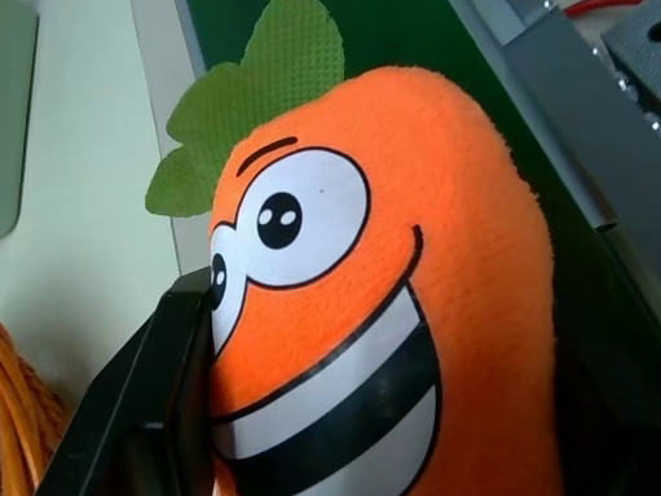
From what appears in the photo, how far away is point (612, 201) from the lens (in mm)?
94

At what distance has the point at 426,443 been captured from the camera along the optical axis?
0.209ft

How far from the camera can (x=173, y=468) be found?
6.3 cm

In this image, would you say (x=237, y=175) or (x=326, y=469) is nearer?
(x=326, y=469)

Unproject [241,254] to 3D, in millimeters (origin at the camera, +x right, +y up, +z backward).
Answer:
(-15, -1, -83)

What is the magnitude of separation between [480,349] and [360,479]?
0.023 m

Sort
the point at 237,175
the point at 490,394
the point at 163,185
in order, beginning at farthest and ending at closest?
the point at 163,185 → the point at 237,175 → the point at 490,394

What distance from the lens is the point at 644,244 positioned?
8.8 centimetres

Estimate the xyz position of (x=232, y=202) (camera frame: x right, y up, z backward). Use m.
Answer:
(-0.017, 0.008, -0.089)

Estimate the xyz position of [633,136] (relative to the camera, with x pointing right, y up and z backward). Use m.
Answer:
(0.055, 0.020, -0.094)

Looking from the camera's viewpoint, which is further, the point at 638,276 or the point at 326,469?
the point at 638,276

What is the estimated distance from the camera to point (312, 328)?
0.237ft

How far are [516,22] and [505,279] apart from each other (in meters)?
0.076

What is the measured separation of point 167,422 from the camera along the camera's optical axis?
0.061 meters

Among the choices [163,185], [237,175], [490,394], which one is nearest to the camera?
[490,394]

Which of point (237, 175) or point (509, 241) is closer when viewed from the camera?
point (509, 241)

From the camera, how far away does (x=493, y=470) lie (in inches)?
2.47

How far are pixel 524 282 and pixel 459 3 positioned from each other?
0.090 m

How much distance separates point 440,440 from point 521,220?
3.1 centimetres

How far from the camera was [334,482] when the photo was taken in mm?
67

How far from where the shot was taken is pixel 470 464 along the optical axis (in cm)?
6.3

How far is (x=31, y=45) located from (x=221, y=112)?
0.489 m

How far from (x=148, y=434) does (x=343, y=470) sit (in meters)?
0.025
